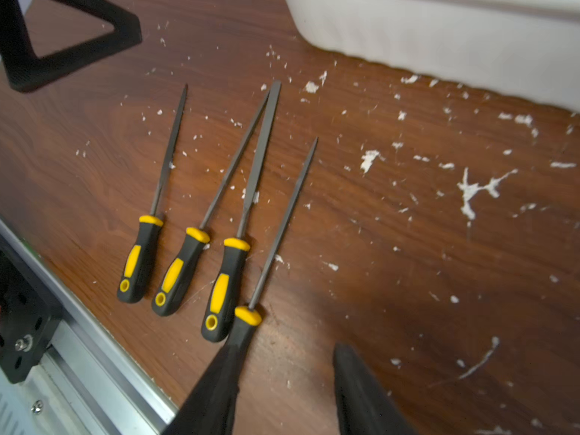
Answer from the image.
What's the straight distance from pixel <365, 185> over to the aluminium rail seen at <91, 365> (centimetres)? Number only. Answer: 25.5
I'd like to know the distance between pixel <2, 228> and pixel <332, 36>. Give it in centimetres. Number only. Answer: 39.8
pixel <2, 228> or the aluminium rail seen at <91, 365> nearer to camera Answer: aluminium rail seen at <91, 365>
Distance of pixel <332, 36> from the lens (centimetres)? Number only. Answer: 16.4
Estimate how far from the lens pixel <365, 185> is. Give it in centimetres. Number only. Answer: 16.5
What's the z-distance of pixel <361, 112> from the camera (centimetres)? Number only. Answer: 17.6
